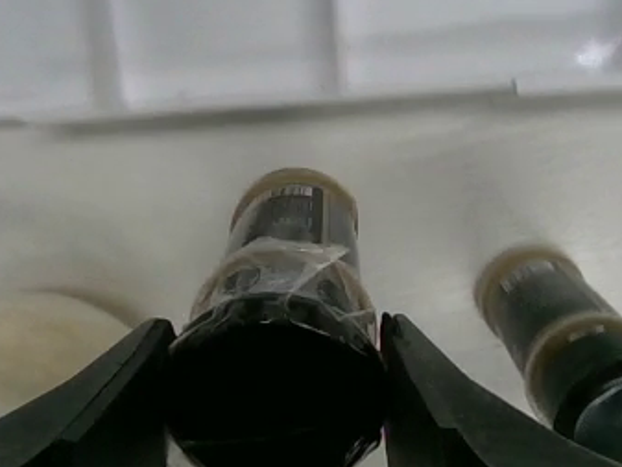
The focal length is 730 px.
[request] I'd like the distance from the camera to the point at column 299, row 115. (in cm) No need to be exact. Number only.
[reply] 27
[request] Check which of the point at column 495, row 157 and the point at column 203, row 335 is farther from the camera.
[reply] point at column 495, row 157
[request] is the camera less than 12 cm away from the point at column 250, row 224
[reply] No
